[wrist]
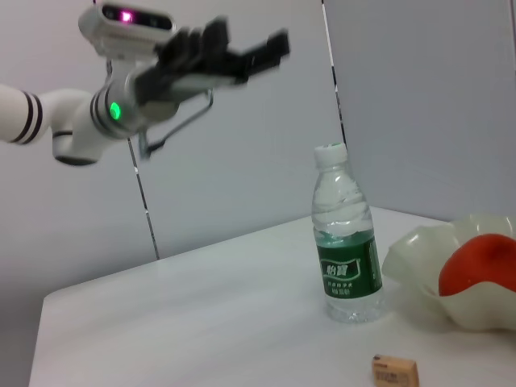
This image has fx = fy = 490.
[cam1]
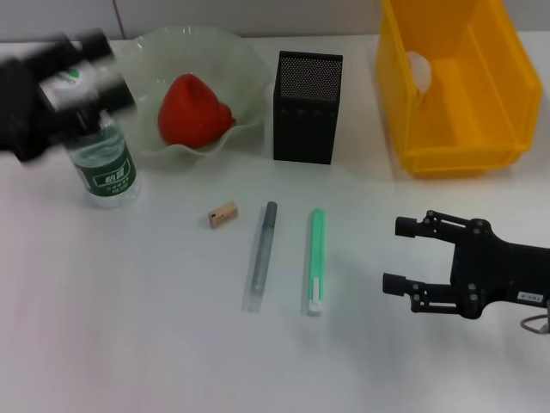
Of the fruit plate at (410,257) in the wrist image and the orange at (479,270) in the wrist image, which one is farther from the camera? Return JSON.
{"estimate": "fruit plate"}
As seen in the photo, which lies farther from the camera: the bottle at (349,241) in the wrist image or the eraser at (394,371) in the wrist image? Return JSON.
{"estimate": "bottle"}
